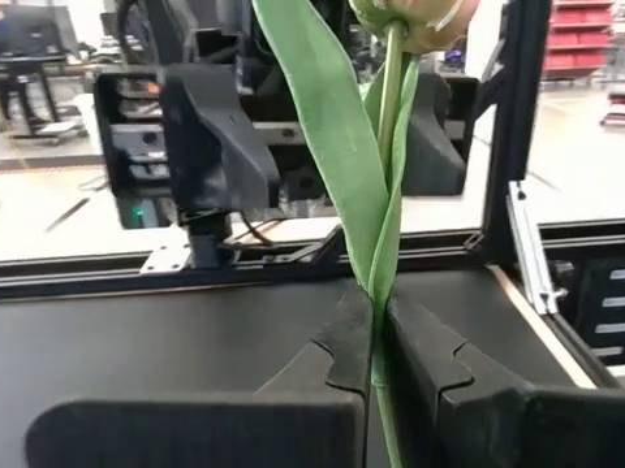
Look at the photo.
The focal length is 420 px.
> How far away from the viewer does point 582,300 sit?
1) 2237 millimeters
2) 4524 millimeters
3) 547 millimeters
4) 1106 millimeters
3)
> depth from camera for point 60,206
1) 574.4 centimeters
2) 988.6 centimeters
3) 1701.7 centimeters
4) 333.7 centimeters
4)
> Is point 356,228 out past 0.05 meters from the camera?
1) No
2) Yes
2)
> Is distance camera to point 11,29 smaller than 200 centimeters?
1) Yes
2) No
2)
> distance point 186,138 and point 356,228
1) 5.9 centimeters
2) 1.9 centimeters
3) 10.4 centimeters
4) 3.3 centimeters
3)
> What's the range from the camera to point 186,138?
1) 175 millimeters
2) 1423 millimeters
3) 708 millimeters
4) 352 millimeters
1)
